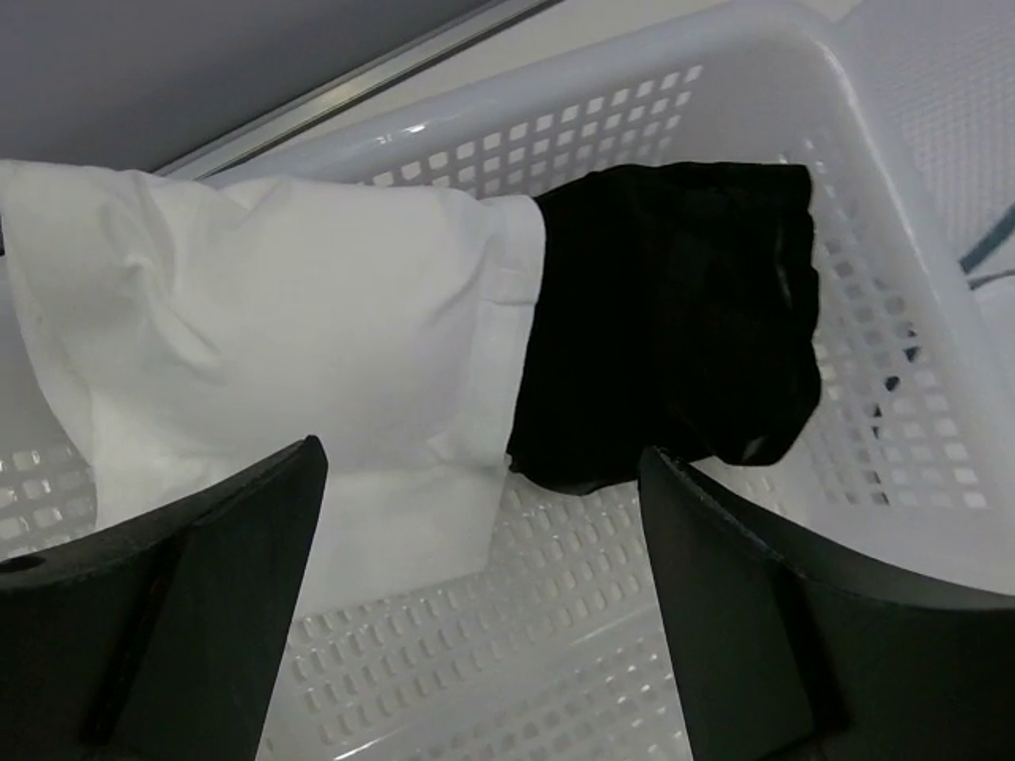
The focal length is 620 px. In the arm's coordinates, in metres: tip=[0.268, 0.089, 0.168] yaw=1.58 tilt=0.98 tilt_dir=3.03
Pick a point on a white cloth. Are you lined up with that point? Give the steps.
White cloth: at (206, 325)
Where the gripper would land if it went straight down: (444, 450)
Offset right in the picture ~ -0.081 m
Offset up in the picture ~ 0.039 m
Picture right, in the arm's axes = (cos(yaw), sin(yaw)) = (cos(1.58), sin(1.58)) = (-0.009, 1.000)
Picture up, in the arm's axes = (-sin(yaw), cos(yaw)) = (-1.000, -0.009)
Move = offset right * picture right + offset up * picture up = -0.081 * (-0.009, 1.000) + 0.039 * (-1.000, -0.009) = (-0.038, -0.081) m
Target = tip + move = (0.268, 0.089) + (-0.038, -0.081) = (0.230, 0.008) m
Distance to move = sqrt((-0.038)**2 + (-0.081)**2) = 0.089 m
Lined up (within 0.02 m)? 0.089 >= 0.02, so no
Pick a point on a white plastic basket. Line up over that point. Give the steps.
White plastic basket: at (533, 658)
Where the gripper would land if it went straight down: (444, 450)
Offset right in the picture ~ 0.047 m
Offset up in the picture ~ -0.100 m
Picture right, in the arm's axes = (cos(yaw), sin(yaw)) = (cos(1.58), sin(1.58)) = (-0.009, 1.000)
Picture up, in the arm's axes = (-sin(yaw), cos(yaw)) = (-1.000, -0.009)
Move = offset right * picture right + offset up * picture up = 0.047 * (-0.009, 1.000) + (-0.100) * (-1.000, -0.009) = (0.100, 0.048) m
Target = tip + move = (0.268, 0.089) + (0.100, 0.048) = (0.368, 0.137) m
Distance to move = sqrt(0.100**2 + 0.048**2) = 0.111 m
Lined up already (within 0.02 m)? 0.111 >= 0.02, so no
